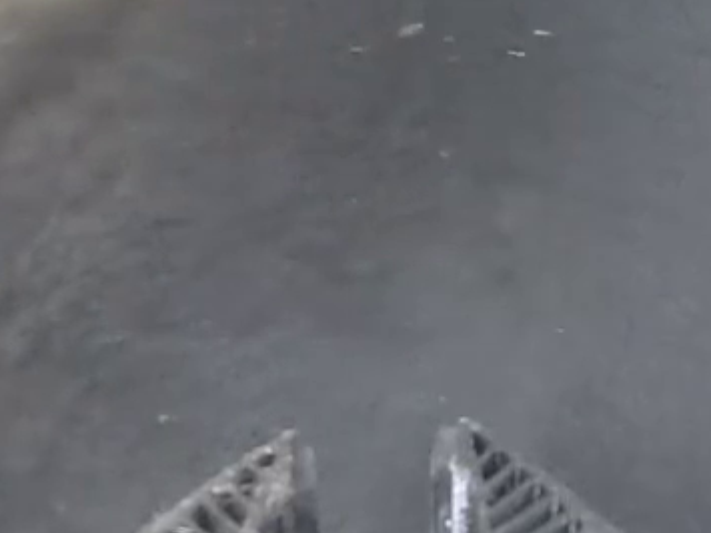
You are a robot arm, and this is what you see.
Q1. From the viewpoint of this shot, is point (225, 205) under 4.1 inches away? Yes or no?
A1. no

Q2. Checking: how far is point (195, 407) from my camera right now? Reply in plain English.
A2. The image puts point (195, 407) at a depth of 6.1 inches.

Q3. Depth reading at point (689, 25)? Reply in plain English.
A3. The distance between the lens and point (689, 25) is 7.4 inches.

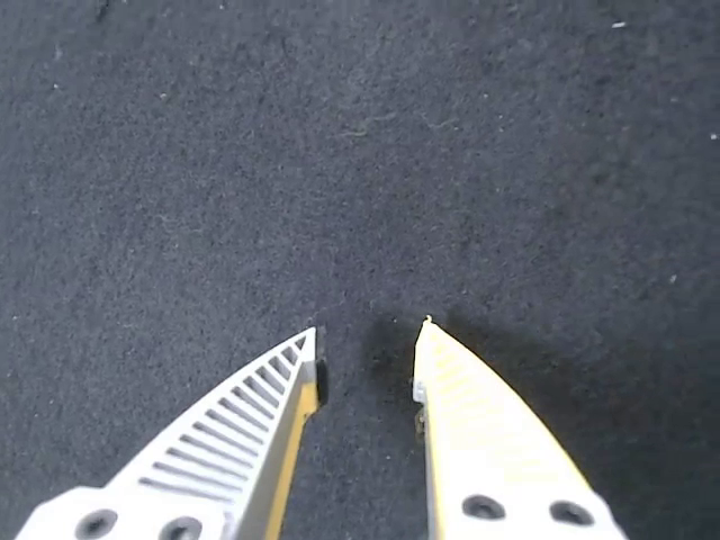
Q4. From the viewpoint of this shot, is point (362, 475) under 10 inches away? Yes or no?
A4. yes

Q5. Checking: how far is point (326, 25) from my camera right now? Reply in plain English.
A5. The image puts point (326, 25) at a depth of 5.4 inches.

Q6. Depth reading at point (369, 86)? Reply in plain English.
A6. The distance between the lens and point (369, 86) is 5.2 inches.

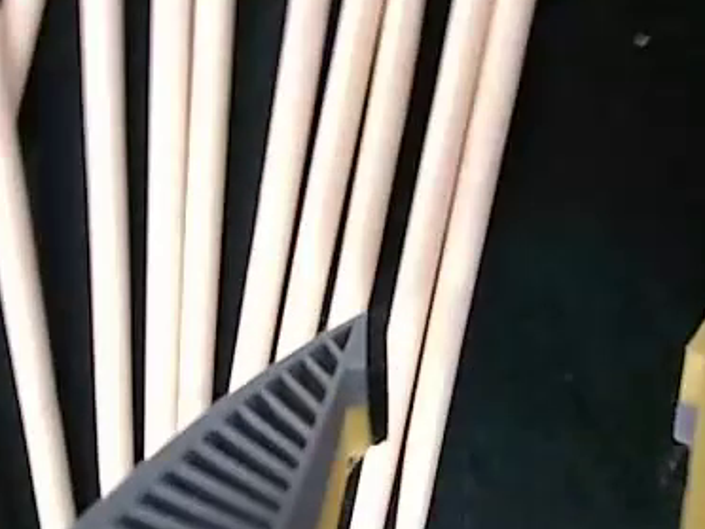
Q7. From the viewpoint of this shot, is point (67, 14) under 10 inches away? Yes or no?
A7. yes

Q8. Checking: how far is point (387, 167) from my camera right now? Reply in plain English.
A8. The image puts point (387, 167) at a depth of 5.1 inches.

Q9. Depth reading at point (542, 97)? Reply in plain English.
A9. The distance between the lens and point (542, 97) is 4.9 inches.

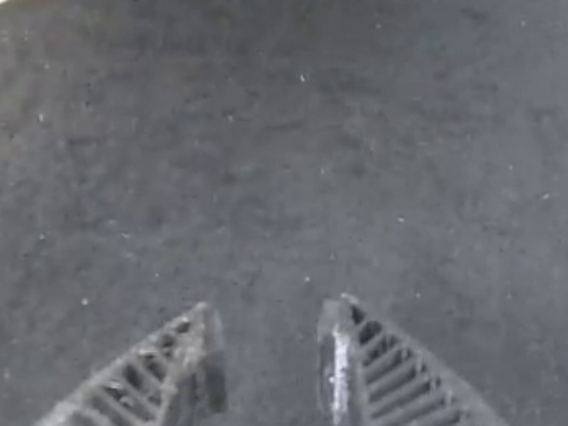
Q10. From the viewpoint of this shot, is point (418, 353) under 3 inches away? Yes or no?
A10. no

Q11. Checking: how far is point (431, 312) from my camera right now? Reply in plain English.
A11. The image puts point (431, 312) at a depth of 6.3 inches.

Q12. Depth reading at point (175, 64)? Reply in plain English.
A12. The distance between the lens and point (175, 64) is 6.8 inches.

